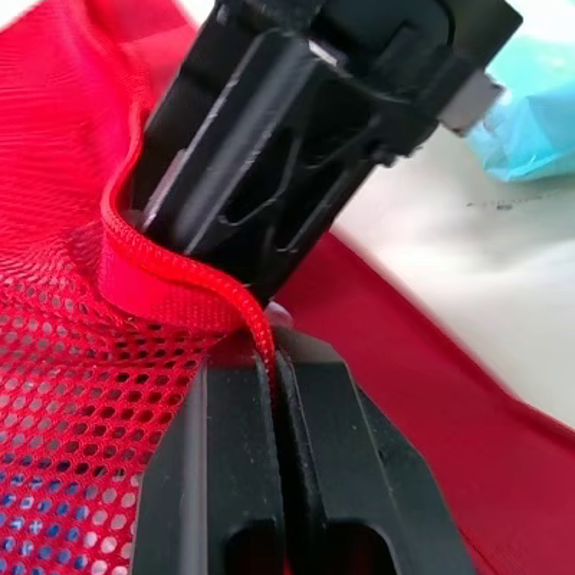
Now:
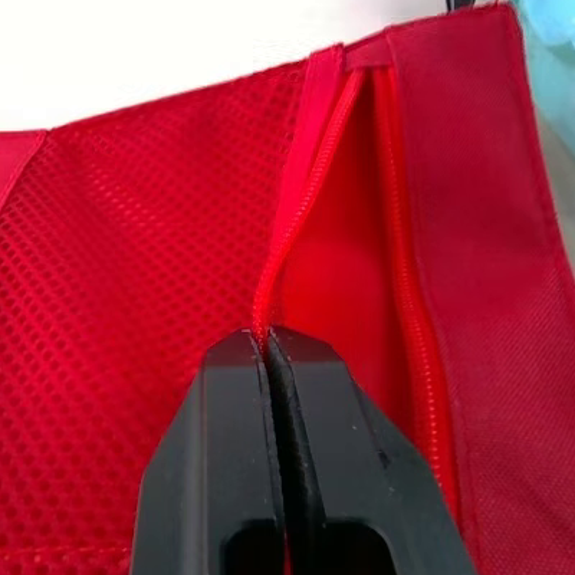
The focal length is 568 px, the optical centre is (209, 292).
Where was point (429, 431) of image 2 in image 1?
hidden
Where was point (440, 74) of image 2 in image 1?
hidden
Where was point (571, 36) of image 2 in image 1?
hidden
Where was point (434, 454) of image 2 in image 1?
hidden
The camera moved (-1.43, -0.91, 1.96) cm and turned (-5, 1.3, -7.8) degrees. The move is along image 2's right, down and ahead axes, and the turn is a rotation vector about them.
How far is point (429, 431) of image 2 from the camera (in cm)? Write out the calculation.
In image 1: hidden, so can't triangulate
Depth by eye ≈ 9.9 cm
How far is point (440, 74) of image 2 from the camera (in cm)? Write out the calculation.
In image 1: hidden, so can't triangulate
Depth by eye ≈ 13.2 cm
